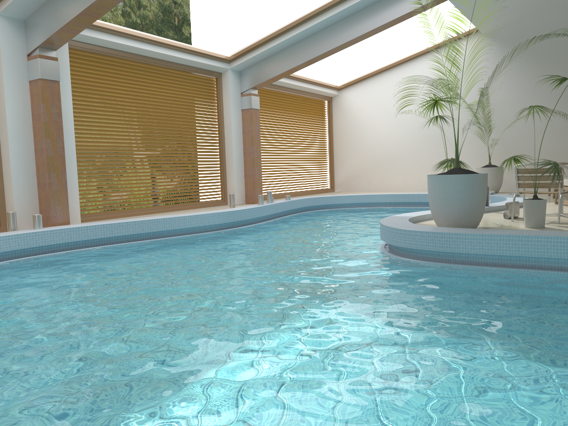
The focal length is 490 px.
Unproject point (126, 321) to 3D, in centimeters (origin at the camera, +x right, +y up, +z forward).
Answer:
(-110, -76, 346)

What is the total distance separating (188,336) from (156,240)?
4.81 meters

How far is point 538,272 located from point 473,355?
2.32m

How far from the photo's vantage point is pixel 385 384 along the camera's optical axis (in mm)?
2310

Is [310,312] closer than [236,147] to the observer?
Yes

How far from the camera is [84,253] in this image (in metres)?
6.60

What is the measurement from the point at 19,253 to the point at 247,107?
20.6ft

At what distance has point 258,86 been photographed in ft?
36.8

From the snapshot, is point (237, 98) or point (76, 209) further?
point (237, 98)

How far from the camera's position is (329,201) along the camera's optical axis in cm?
1223

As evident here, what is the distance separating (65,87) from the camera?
7.70 m

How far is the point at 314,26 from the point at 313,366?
8.61 metres

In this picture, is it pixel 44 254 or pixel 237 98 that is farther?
pixel 237 98

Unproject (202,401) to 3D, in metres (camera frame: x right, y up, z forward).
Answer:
(-0.37, -0.84, 2.20)

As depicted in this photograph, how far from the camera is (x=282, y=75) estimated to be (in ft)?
35.6

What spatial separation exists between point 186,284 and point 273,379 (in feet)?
7.52

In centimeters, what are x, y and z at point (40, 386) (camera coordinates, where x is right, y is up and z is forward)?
(-120, -86, 243)

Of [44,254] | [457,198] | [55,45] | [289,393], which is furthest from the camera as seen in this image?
[55,45]

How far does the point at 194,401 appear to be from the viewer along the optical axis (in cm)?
221

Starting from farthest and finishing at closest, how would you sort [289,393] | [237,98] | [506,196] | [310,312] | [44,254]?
[237,98] → [506,196] → [44,254] → [310,312] → [289,393]

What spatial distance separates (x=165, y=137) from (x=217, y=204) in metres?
1.90

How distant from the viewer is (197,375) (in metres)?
2.49

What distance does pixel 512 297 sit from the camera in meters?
3.71
